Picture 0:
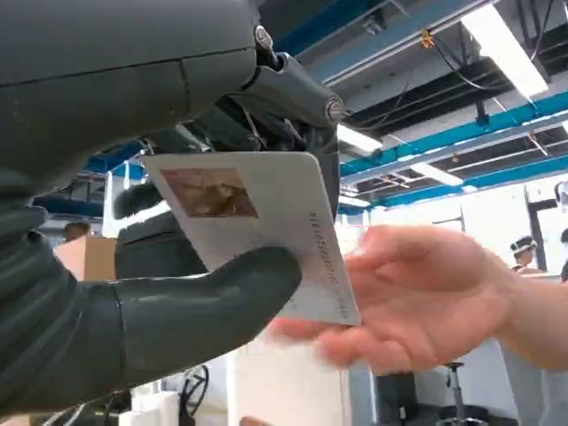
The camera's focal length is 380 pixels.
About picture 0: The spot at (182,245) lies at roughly 615 millimetres from the camera.
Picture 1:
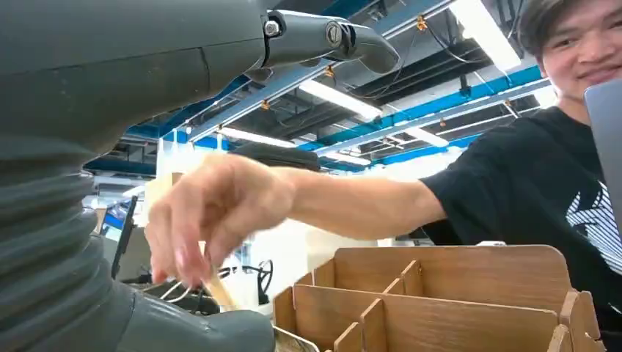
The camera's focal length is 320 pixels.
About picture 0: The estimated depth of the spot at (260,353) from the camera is 480 millimetres.
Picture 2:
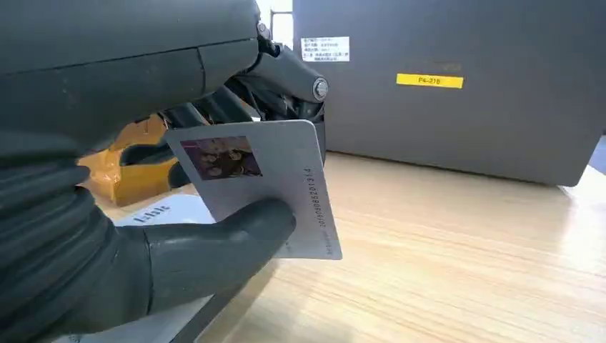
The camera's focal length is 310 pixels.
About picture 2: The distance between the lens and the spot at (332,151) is 465 millimetres.
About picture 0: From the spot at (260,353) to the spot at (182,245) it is 225 millimetres.
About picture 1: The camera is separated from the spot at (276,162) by 684 millimetres.
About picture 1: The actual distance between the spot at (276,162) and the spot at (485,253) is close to 521 millimetres.
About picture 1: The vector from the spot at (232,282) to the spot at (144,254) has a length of 964 millimetres.
